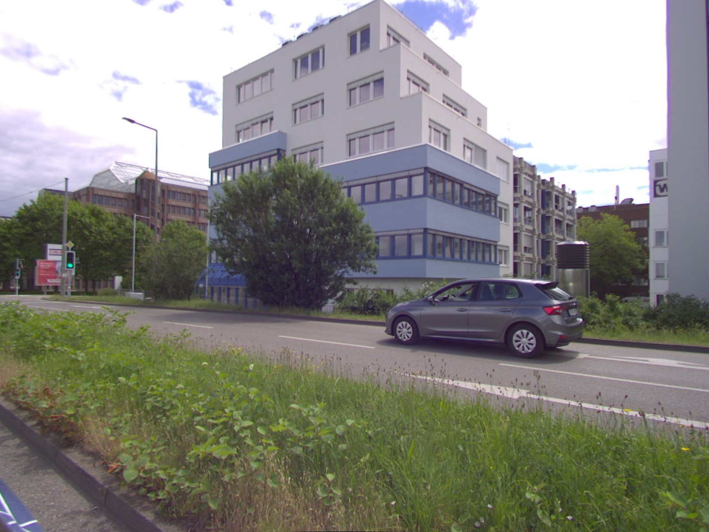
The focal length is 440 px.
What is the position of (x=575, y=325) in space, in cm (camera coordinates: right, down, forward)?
(381, 99, 773)

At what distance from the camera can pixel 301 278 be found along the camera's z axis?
54.6 feet

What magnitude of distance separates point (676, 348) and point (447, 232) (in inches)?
802

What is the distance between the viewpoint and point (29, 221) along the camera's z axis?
6276 cm

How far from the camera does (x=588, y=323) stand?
7.36 m

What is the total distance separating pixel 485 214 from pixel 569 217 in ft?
152

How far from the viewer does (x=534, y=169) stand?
58.6 metres

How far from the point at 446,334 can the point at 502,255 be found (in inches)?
1260

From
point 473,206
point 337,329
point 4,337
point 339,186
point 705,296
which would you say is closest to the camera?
point 4,337

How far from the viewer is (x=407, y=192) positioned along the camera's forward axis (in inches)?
1094

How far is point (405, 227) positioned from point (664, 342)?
19.2 m

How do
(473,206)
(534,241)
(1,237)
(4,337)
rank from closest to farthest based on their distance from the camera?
(4,337) → (473,206) → (534,241) → (1,237)

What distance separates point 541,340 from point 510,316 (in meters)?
0.65

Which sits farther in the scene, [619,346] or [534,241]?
[534,241]

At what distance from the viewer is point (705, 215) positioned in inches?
897

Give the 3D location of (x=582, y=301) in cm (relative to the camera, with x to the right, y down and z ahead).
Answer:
(385, 59, 759)

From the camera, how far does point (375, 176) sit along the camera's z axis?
96.2 ft

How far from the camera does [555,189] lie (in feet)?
214

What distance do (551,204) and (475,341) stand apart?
63.1 m

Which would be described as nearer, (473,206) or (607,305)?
(607,305)

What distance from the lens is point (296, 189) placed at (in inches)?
663

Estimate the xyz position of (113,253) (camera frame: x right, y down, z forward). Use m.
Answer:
(-32.95, -1.64, 59.56)

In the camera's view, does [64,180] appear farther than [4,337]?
Yes
